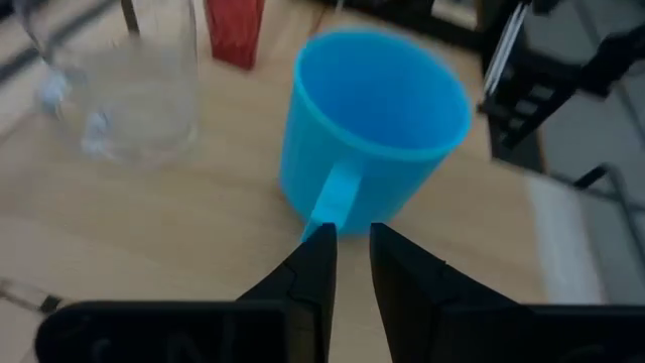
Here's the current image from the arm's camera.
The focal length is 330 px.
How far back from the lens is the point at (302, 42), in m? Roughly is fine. Around 0.57 metres.
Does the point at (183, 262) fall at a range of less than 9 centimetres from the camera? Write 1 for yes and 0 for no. 0
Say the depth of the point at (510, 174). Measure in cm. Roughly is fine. Around 28 centimetres.
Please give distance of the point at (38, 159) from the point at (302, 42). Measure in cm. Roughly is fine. Around 46 centimetres.
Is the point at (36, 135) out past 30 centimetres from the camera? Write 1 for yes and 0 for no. 0
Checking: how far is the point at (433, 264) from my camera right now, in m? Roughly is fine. Around 0.07 metres.
